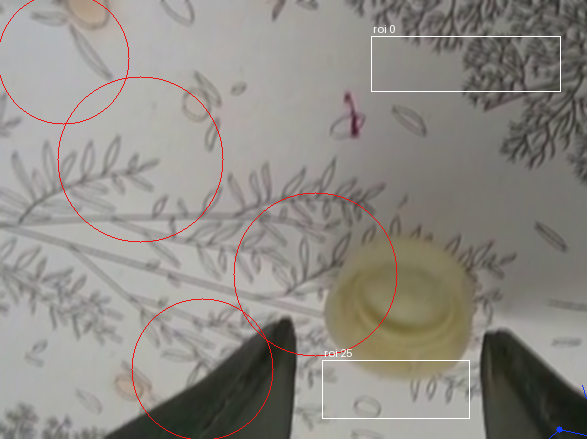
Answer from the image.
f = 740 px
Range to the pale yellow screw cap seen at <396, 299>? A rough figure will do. 6 inches
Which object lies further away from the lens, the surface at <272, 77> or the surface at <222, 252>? the surface at <222, 252>
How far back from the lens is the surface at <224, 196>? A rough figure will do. 6 inches
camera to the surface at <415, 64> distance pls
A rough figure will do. 5 inches
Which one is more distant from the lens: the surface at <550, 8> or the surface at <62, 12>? the surface at <62, 12>
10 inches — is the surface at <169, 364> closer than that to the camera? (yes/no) yes
